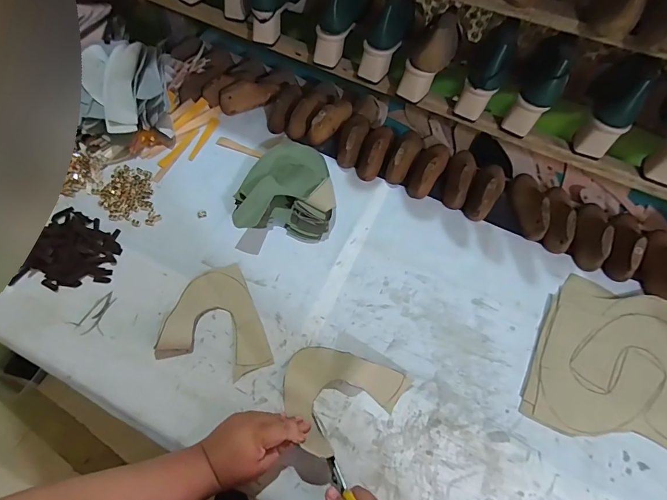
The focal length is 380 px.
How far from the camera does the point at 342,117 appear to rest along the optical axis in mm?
795

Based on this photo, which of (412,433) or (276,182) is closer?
(412,433)

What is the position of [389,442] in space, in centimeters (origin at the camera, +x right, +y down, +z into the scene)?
(7.5, 26.8, 54.2)

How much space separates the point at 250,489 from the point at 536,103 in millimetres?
706

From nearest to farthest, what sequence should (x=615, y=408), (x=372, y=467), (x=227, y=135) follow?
(x=372, y=467)
(x=615, y=408)
(x=227, y=135)

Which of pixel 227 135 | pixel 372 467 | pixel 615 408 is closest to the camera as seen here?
pixel 372 467

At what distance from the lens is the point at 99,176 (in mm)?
701

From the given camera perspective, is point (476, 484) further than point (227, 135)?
No

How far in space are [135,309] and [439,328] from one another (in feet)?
1.612

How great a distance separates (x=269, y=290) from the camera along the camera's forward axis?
630mm

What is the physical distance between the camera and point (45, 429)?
1.160m

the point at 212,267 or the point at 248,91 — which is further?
the point at 248,91

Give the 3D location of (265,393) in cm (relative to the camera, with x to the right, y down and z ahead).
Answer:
(-10.2, 21.2, 55.4)

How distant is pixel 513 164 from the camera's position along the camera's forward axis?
0.996 m

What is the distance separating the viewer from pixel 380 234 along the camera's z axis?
698 millimetres

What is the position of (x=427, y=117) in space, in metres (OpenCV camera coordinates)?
(0.239, -0.348, 1.038)

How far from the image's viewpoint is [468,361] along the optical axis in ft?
2.006

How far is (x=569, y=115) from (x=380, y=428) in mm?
947

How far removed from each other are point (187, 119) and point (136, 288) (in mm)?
382

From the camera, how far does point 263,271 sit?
643 mm

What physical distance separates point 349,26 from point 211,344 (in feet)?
2.009

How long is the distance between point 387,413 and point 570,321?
1.080 ft

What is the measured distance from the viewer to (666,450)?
0.572m
